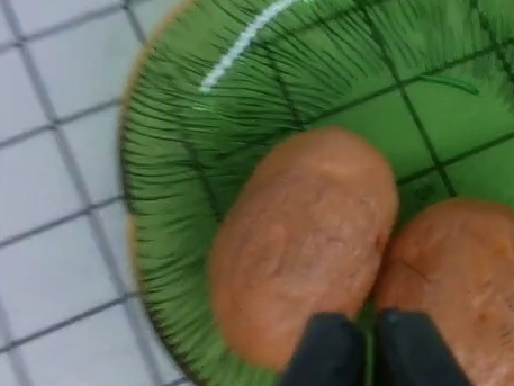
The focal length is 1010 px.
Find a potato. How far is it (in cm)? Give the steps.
Location: (303, 236)
Endpoints: (238, 354), (366, 141)
Span in pixels = √((366 - 238)² + (354 - 141)²) = 249 px
Actual span ≈ 9.0 cm
Distance = focal length × actual span / span in pixels = 1010 × 9.0 / 249 = 36.5 cm
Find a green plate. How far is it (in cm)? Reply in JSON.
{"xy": [417, 17], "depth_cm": 44.8}
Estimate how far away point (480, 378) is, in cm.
35.4
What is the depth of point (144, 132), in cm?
39.8
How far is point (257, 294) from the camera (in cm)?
35.6
